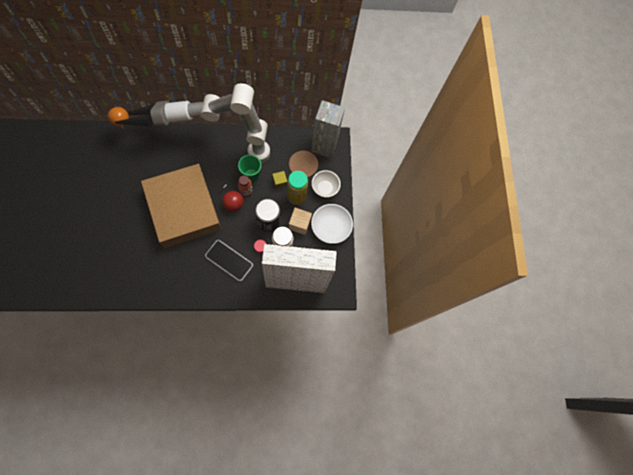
Let me know whether the bowl at [326, 184] is farther from the camera than 3 metres. Format: JSON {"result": false}
Depth estimate for the surface at [284, 425], please. Report lengths in meters. Format: JSON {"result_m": 2.01}
what depth is the surface at [345, 470] at
Report lengths in meters. Format: JSON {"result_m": 1.98}
Need depth of the box at [327, 128] from the camera. Report lengths in meters. Format: JSON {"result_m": 1.44}
Estimate the real-world distance between the box at [327, 128] and the can at [267, 215]. Report lengths in meters. Format: JSON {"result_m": 0.33}
Work out whether the can at [267, 215] or the surface at [244, 313] is the more distant one. Format: JSON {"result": "surface at [244, 313]"}
Which is further into the scene, the surface at [43, 424] or the jar at [282, 237]? Format: JSON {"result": "surface at [43, 424]"}
Work out how far the surface at [188, 239] is from the camera's viewpoint. Report lengths in meters. Format: JSON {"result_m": 1.48}
